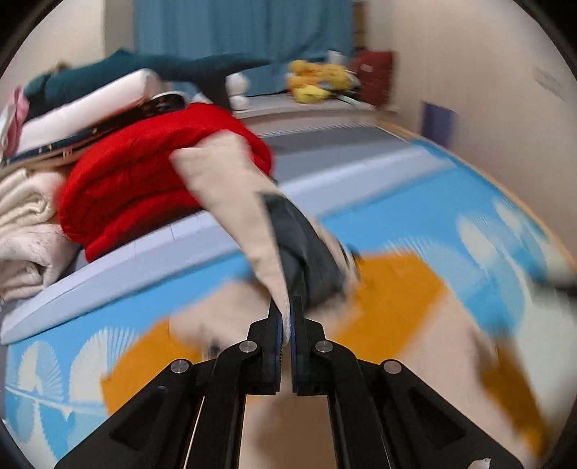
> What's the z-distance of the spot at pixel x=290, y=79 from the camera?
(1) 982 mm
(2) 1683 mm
(1)
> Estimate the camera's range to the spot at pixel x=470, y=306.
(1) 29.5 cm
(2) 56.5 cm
(1)
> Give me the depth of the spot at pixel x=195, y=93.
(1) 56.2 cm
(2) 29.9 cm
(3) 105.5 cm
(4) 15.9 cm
(1)
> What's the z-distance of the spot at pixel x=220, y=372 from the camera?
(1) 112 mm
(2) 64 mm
(2)
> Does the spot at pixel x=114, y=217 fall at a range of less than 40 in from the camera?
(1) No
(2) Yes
(2)
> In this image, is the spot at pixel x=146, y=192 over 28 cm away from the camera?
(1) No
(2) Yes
(2)
